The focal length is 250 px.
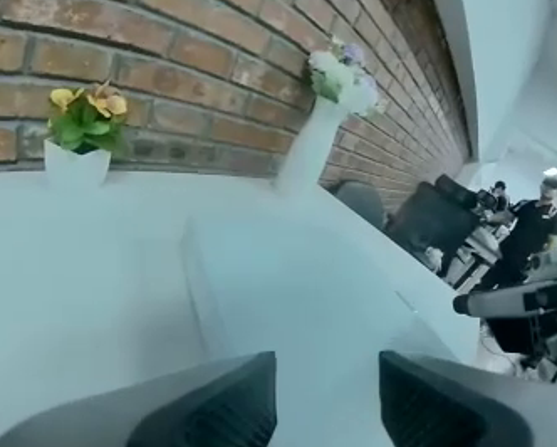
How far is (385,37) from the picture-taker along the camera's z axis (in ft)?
1.94

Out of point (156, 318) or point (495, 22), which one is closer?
point (156, 318)

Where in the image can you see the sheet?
(301, 281)

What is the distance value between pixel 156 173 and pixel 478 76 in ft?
4.39

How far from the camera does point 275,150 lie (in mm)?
628

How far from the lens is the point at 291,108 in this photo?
1.884 ft

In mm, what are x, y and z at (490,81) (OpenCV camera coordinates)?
(1160, -833, 1012)

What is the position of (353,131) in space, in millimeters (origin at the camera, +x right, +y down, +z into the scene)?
(239, -306, 786)

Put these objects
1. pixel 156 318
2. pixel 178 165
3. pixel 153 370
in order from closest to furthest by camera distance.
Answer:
pixel 153 370
pixel 156 318
pixel 178 165

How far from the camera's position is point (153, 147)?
1.432 ft

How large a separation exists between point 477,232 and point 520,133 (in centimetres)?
220.8

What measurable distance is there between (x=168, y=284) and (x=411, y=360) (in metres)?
0.26

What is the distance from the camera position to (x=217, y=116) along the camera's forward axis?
1.570 feet

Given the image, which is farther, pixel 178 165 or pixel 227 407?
pixel 178 165

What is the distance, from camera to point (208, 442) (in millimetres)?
70

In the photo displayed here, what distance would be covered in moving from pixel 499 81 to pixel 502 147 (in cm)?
212.0

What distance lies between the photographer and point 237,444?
3.23 inches

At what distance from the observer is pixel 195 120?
0.46 meters
